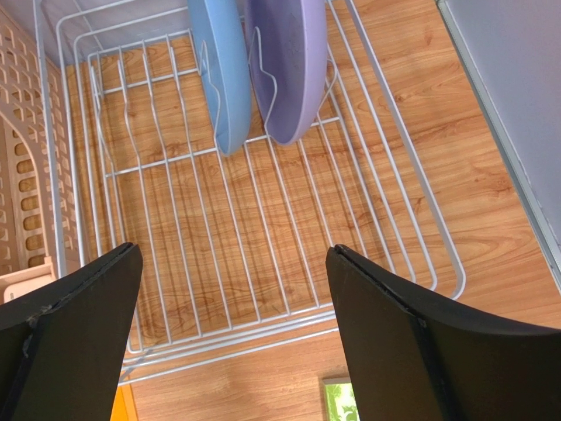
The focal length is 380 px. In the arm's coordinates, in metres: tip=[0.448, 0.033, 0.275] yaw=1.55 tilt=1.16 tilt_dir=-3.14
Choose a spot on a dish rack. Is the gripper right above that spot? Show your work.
Dish rack: at (235, 218)
Going straight down, the gripper lands at: (249, 291)
Gap right in the image ~ -0.014 m
Gap up in the image ~ 0.078 m
Image right, in the arm's axes = (cos(yaw), sin(yaw)) = (cos(1.55), sin(1.55)) = (0.021, 1.000)
Image up, in the arm's axes = (-sin(yaw), cos(yaw)) = (-1.000, 0.021)
Move = gap right * image right + gap up * image up = -0.014 * (0.021, 1.000) + 0.078 * (-1.000, 0.021) = (-0.078, -0.012) m
Target = tip + move = (0.448, 0.033) + (-0.078, -0.012) = (0.370, 0.021) m
Length of the move = sqrt((-0.078)**2 + (-0.012)**2) = 0.079 m
Lined up (within 0.02 m)? 0.079 >= 0.02, so no
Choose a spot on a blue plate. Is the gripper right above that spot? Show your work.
Blue plate: at (217, 78)
Going straight down, the gripper lands at: (249, 291)
Gap right in the image ~ -0.017 m
Gap up in the image ~ 0.152 m
Image right, in the arm's axes = (cos(yaw), sin(yaw)) = (cos(1.55), sin(1.55)) = (0.021, 1.000)
Image up, in the arm's axes = (-sin(yaw), cos(yaw)) = (-1.000, 0.021)
Move = gap right * image right + gap up * image up = -0.017 * (0.021, 1.000) + 0.152 * (-1.000, 0.021) = (-0.152, -0.014) m
Target = tip + move = (0.448, 0.033) + (-0.152, -0.014) = (0.296, 0.019) m
Length of the move = sqrt((-0.152)**2 + (-0.014)**2) = 0.153 m
Lined up (within 0.02 m)? 0.153 >= 0.02, so no
